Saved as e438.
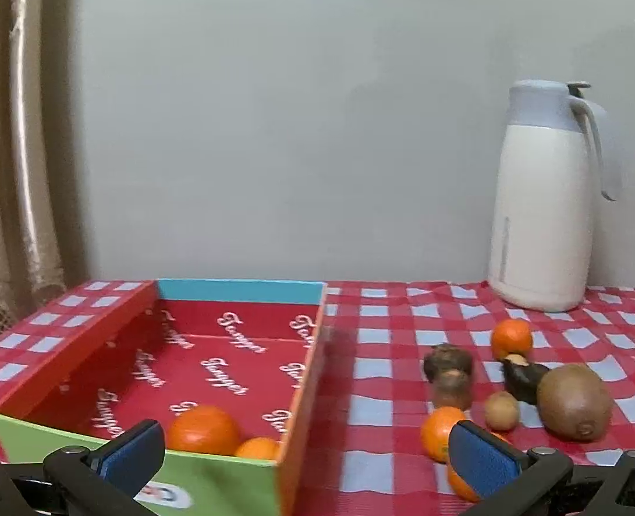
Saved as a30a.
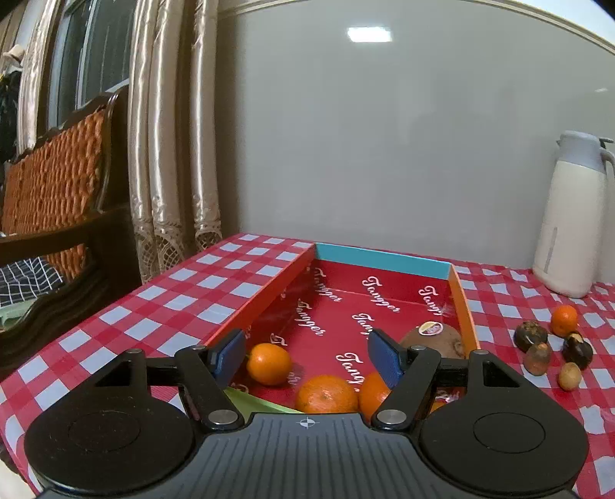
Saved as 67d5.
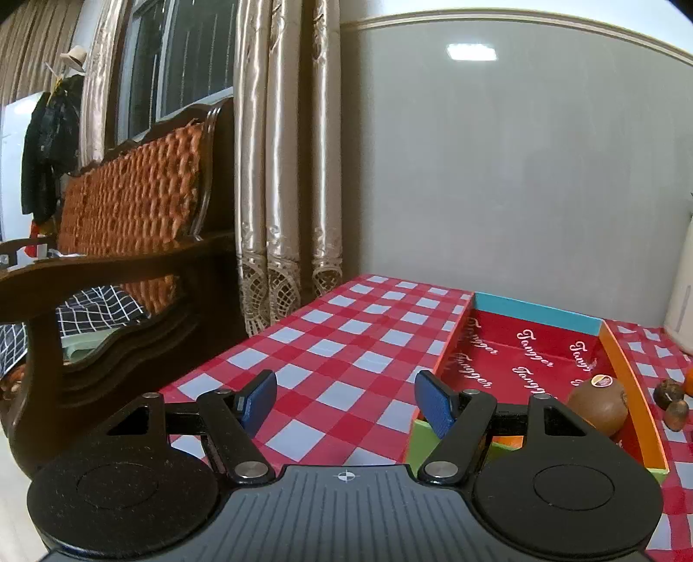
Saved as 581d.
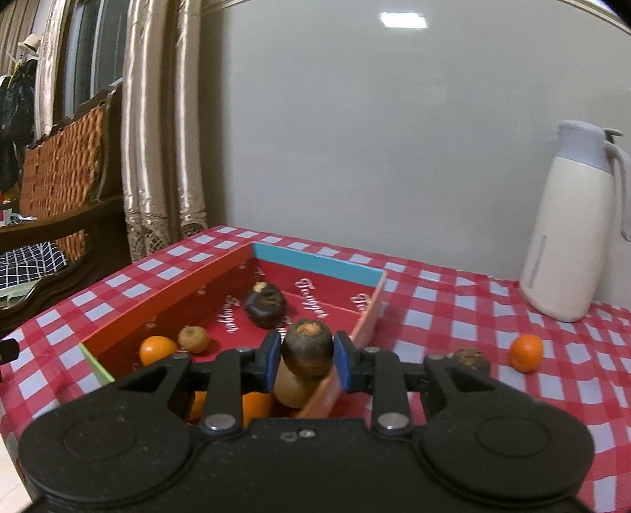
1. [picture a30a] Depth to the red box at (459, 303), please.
9.1 inches
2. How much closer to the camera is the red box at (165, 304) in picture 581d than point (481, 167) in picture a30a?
7.5 inches
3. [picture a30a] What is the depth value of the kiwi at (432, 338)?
7.3 inches
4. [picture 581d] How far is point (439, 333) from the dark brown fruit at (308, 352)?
8.8 inches
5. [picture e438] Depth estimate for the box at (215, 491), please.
6.5 inches
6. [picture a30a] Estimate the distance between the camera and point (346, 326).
11.2 inches
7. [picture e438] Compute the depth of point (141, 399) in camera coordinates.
11.7 inches
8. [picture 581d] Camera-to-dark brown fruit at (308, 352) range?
4.7 inches
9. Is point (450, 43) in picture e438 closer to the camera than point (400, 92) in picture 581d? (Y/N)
N
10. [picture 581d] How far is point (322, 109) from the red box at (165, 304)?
16.8 inches
